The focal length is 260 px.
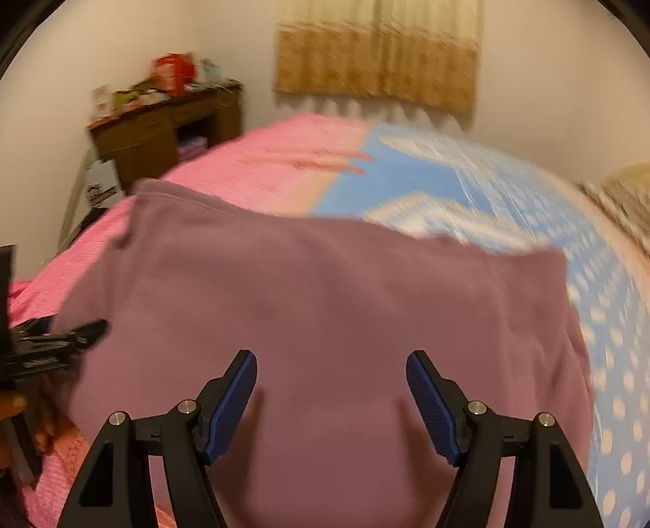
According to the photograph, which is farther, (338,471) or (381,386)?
(381,386)

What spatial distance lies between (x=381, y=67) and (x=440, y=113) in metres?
0.509

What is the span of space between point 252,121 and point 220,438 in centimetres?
227.4

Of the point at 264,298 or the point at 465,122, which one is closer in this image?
the point at 264,298

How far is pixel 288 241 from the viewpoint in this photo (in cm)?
20.2

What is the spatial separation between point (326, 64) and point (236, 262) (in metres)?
1.871

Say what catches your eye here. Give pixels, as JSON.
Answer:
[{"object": "blue dotted sheet", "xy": [603, 332]}]

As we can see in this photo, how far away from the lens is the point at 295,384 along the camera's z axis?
0.131 metres

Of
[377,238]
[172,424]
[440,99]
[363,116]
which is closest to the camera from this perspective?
[172,424]

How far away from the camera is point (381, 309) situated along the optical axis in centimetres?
16.3

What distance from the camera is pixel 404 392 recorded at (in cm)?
12.5

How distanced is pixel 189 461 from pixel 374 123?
112.5cm

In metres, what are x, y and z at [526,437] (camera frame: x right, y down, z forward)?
(0.064, 0.053, 0.050)

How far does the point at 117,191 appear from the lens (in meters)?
1.181

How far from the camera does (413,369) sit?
9.8 cm

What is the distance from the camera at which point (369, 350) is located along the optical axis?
0.146m

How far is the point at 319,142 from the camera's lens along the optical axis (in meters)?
0.651

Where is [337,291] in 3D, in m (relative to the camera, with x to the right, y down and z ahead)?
(0.009, 0.018, 0.173)
